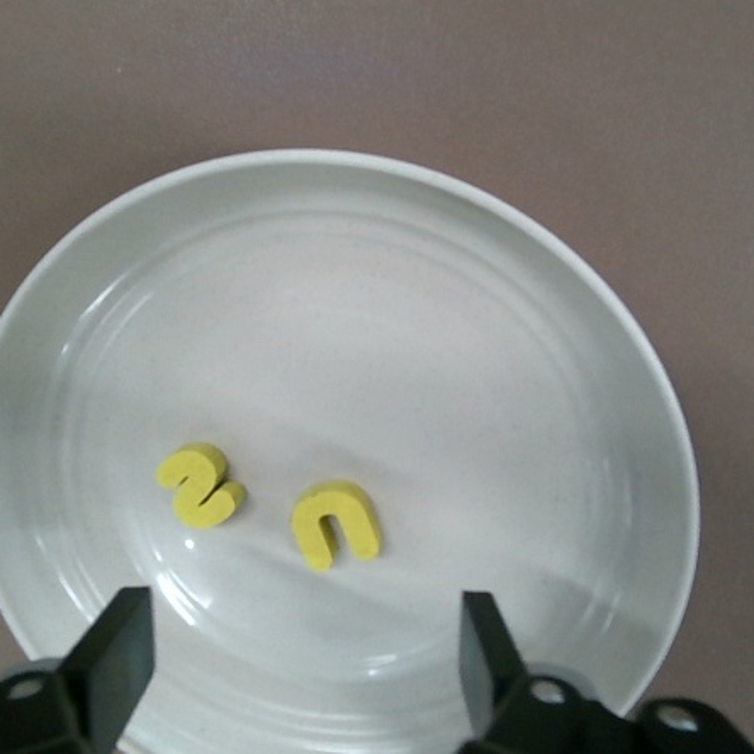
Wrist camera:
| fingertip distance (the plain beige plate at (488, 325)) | 8.7 cm |
